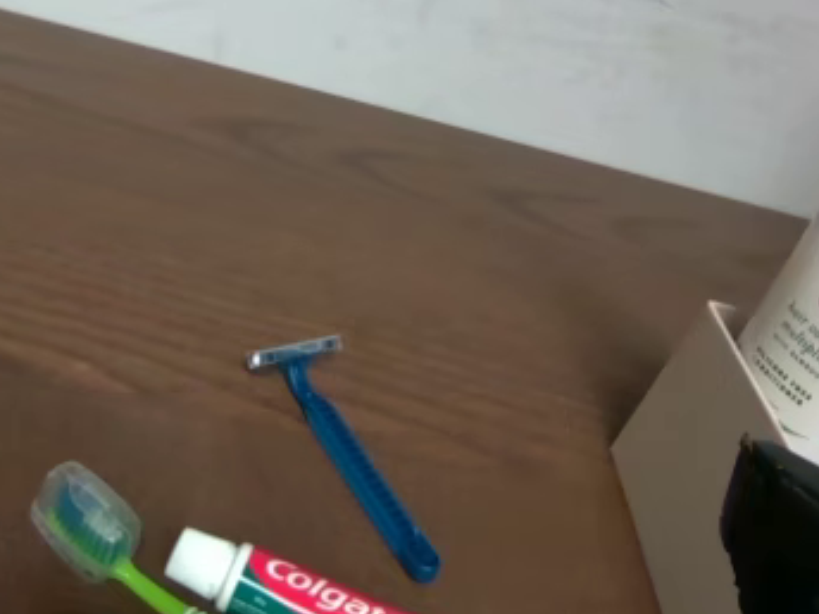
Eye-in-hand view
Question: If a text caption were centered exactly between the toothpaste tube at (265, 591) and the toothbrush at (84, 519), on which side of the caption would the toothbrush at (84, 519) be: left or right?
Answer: Left.

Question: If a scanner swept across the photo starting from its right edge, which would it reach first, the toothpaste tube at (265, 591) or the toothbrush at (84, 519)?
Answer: The toothpaste tube.

